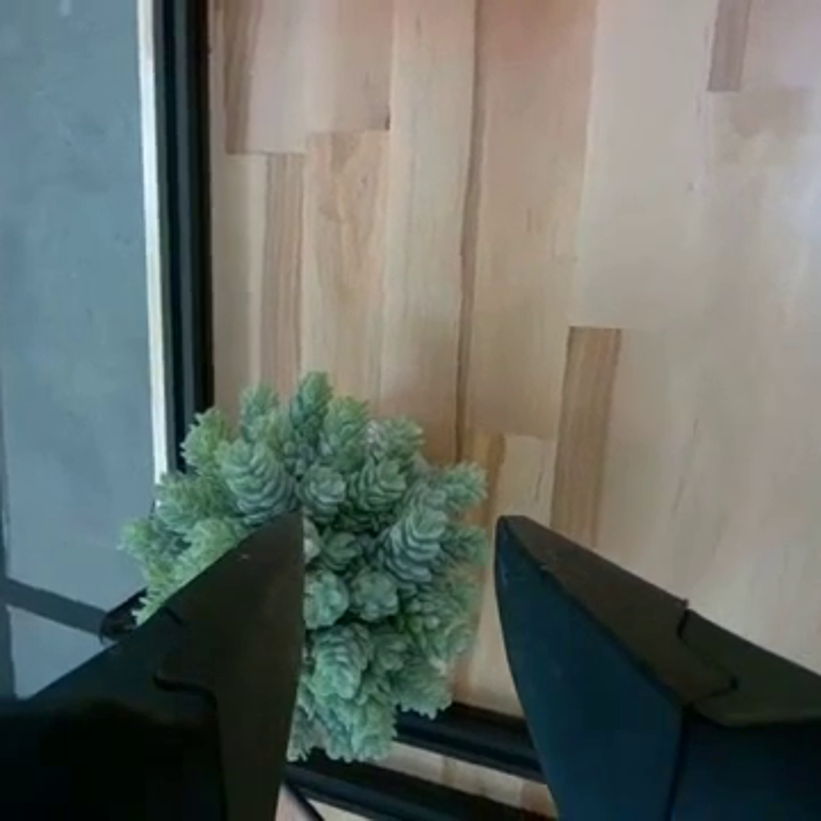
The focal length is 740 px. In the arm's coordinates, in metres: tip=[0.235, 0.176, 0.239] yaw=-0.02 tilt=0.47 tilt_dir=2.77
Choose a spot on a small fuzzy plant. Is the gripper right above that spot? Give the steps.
Small fuzzy plant: at (320, 459)
Spot straight below the gripper: (597, 365)
Error right in the image ~ -0.090 m
Error up in the image ~ -0.032 m
Image right, in the arm's axes = (cos(yaw), sin(yaw)) = (cos(-0.02), sin(-0.02)) = (1.000, -0.020)
Image up, in the arm's axes = (-sin(yaw), cos(yaw)) = (0.020, 1.000)
Move = error right * image right + error up * image up = -0.090 * (1.000, -0.020) + (-0.032) * (0.020, 1.000) = (-0.091, -0.030) m
New position = tip + move = (0.235, 0.176) + (-0.091, -0.030) = (0.144, 0.146) m
Distance to move = sqrt((-0.091)**2 + (-0.030)**2) = 0.096 m
Lined up (within 0.02 m)? 0.096 >= 0.02, so no
